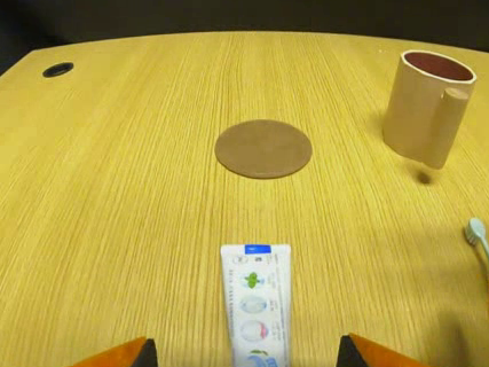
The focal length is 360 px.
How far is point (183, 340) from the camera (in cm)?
18.8
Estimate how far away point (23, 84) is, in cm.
42.8
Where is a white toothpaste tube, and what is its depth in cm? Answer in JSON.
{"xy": [257, 346], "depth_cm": 16.7}
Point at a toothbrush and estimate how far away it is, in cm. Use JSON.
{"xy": [483, 243], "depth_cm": 22.4}
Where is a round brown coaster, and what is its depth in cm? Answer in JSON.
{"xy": [263, 148], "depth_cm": 30.7}
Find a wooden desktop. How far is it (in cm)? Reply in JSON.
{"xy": [73, 237], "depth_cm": 23.7}
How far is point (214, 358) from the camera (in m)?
0.18
